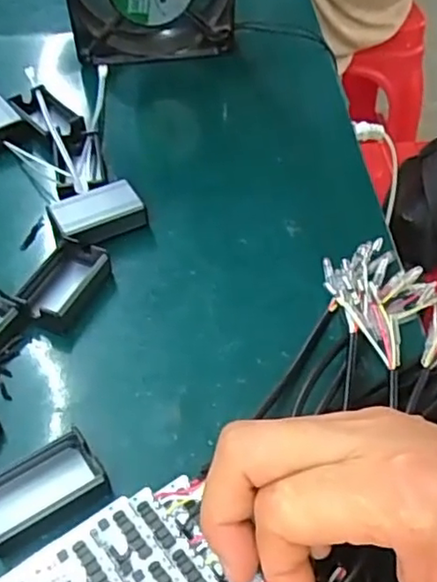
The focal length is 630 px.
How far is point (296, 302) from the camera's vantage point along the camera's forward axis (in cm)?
32.9

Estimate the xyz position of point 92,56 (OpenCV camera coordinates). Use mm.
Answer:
(-94, -173, 482)

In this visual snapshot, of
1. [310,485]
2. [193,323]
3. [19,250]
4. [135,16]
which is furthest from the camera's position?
[135,16]

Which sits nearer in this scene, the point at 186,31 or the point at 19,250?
the point at 19,250

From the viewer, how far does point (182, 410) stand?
0.29 m

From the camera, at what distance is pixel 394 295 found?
1.083 feet

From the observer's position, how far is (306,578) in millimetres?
201

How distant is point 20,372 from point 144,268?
90mm

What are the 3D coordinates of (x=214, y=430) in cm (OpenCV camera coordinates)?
(-0.2, 6.3, 28.2)

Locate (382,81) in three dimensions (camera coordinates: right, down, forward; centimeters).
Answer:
(29.0, -36.7, 114.9)

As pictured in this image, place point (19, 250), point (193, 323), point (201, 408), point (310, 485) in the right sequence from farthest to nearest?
point (19, 250), point (193, 323), point (201, 408), point (310, 485)

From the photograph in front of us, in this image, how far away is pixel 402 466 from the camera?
6.96 inches

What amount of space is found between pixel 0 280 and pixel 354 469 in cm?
23.2

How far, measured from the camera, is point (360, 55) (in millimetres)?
1083

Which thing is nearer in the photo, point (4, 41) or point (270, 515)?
point (270, 515)

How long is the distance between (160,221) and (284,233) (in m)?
0.07

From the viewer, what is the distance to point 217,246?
1.193ft

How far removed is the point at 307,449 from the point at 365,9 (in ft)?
3.24

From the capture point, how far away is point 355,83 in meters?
1.12

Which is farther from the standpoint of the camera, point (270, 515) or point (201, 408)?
point (201, 408)

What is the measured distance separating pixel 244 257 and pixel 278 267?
0.02m

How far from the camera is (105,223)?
13.93 inches

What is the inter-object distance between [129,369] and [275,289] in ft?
0.29
